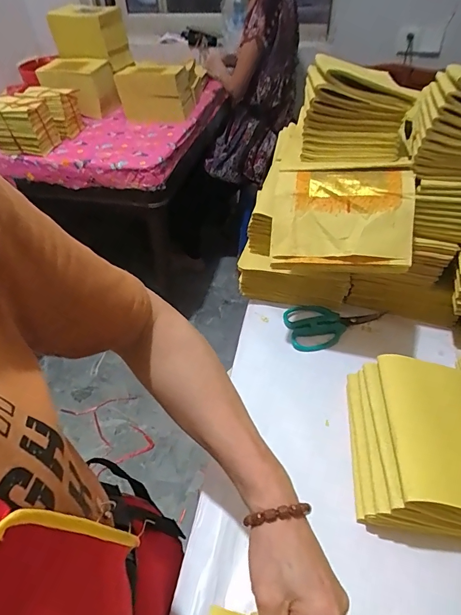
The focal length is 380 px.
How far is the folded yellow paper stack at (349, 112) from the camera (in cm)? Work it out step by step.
Opposite edges: (280, 163), (411, 163)
Actual size ≈ 15.8 cm
Apparent size = 411 − 280 = 131 px
Depth = focal length × actual size / apparent size = 380 × 15.8 / 131 = 45.8 cm
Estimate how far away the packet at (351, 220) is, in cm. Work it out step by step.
Opposite edges: (271, 220), (414, 220)
Actual size ≈ 17.0 cm
Apparent size = 414 − 271 = 143 px
Depth = focal length × actual size / apparent size = 380 × 17.0 / 143 = 45.2 cm
